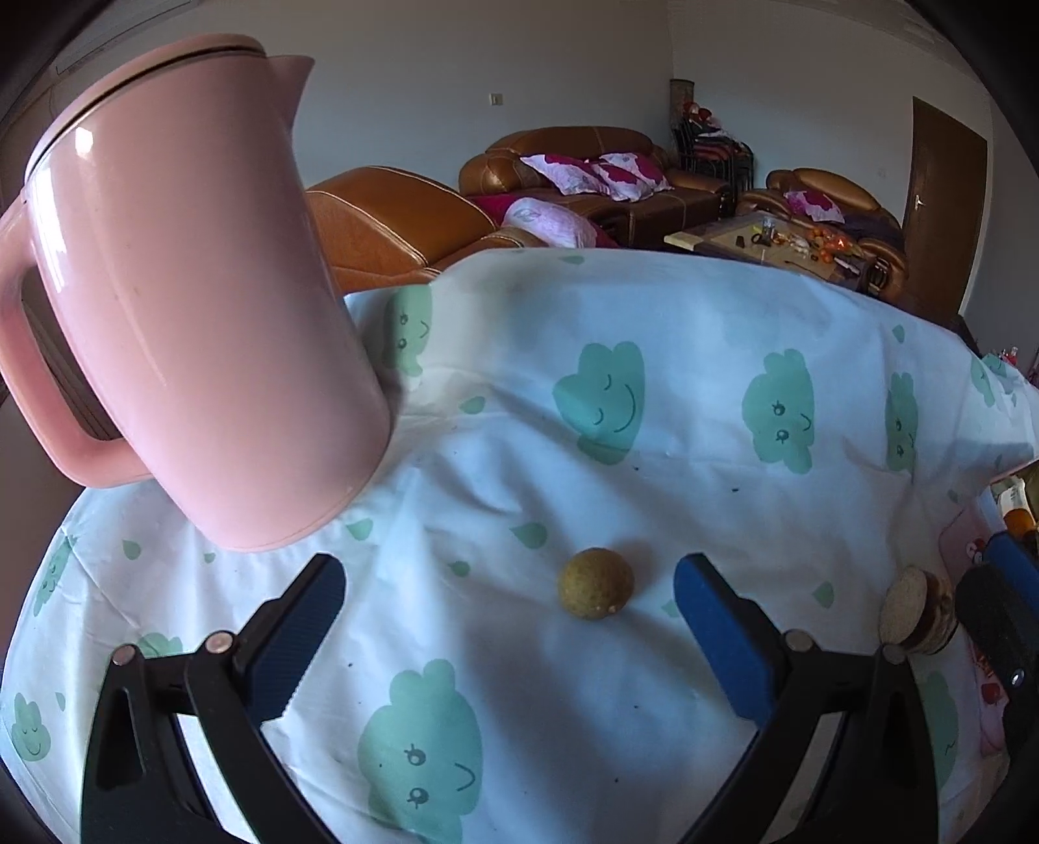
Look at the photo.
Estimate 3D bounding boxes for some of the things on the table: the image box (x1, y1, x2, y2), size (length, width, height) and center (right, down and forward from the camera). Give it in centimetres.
1. small brown round fruit: [558, 547, 634, 620]; [2.3, 2.2, 1.7]; [2.6, 5.5, 12.1] cm

